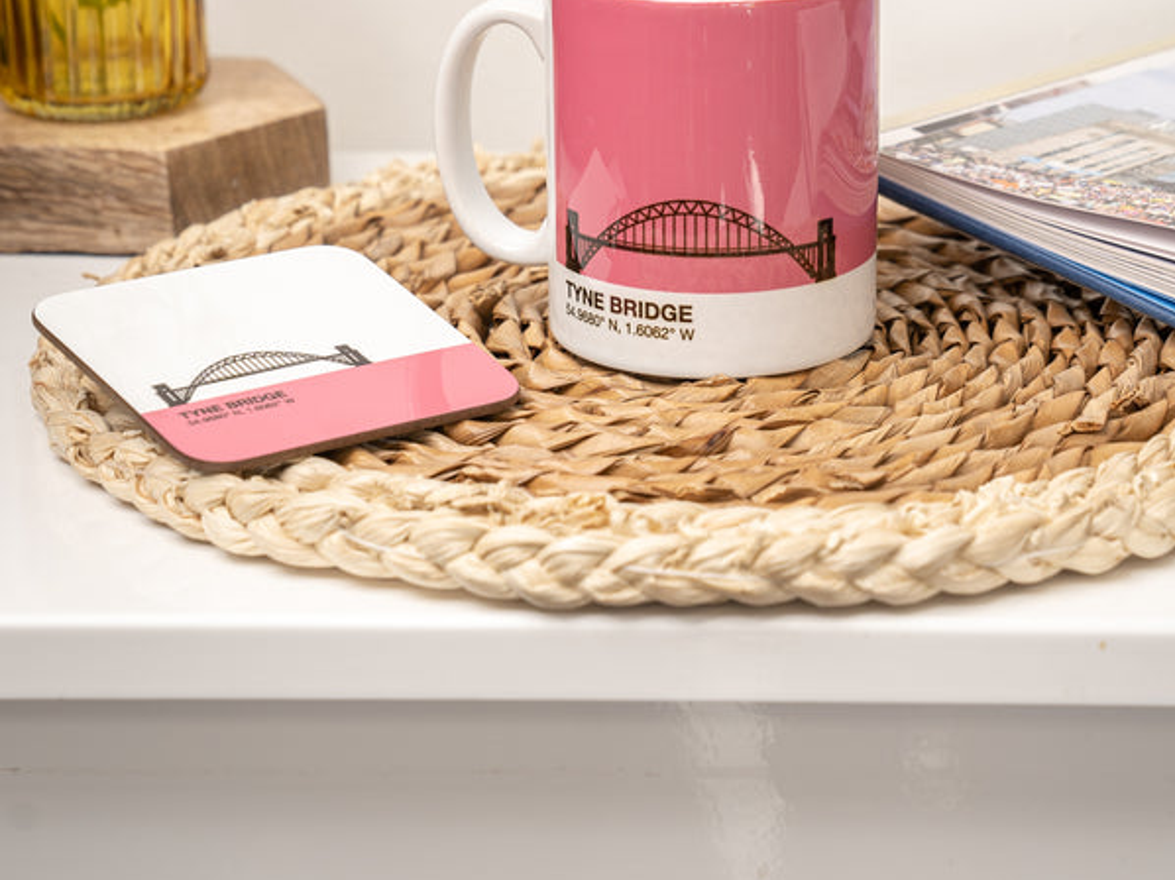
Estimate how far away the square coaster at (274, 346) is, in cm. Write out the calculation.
Edges: (34, 310), (517, 392)
True span ≈ 11.6 cm
Span in pixels = √((517 - 34)² + (392 - 310)²) = 490 px
Focal length ≈ 3170 px
Distance = focal length · true span / span in pixels = 3170 · 11.6 / 490 = 75.0 cm
